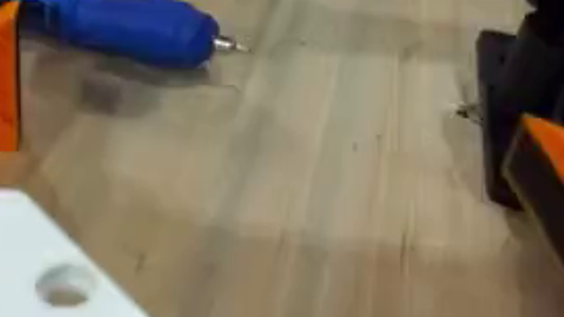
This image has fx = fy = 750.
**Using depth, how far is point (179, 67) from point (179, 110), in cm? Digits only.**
3.8

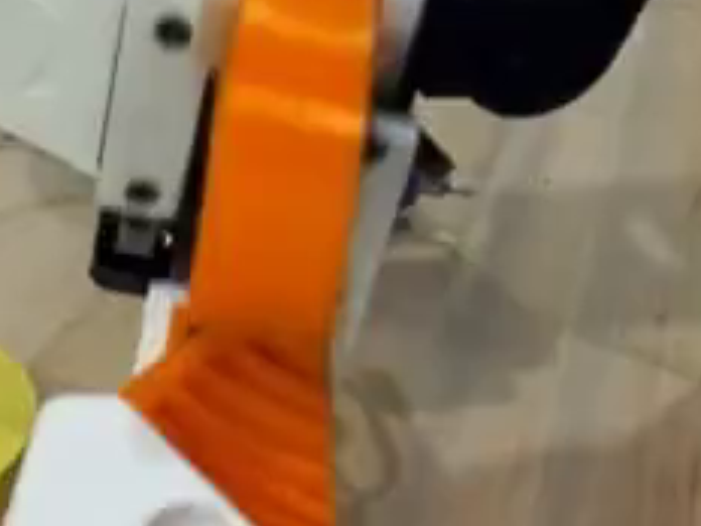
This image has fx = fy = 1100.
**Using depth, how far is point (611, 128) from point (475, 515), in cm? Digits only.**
30.7

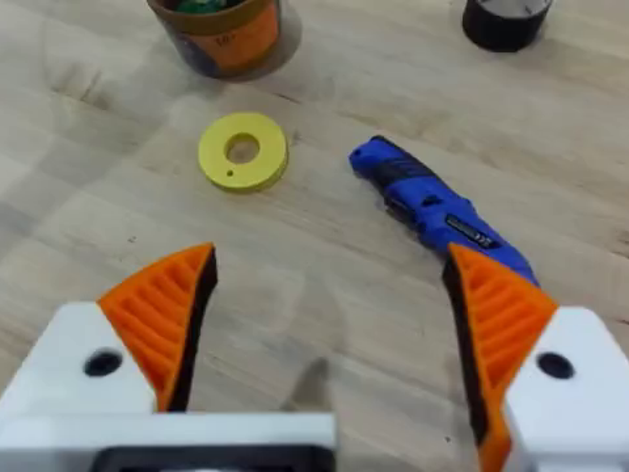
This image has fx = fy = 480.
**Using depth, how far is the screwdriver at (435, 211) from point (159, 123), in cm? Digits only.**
30.8

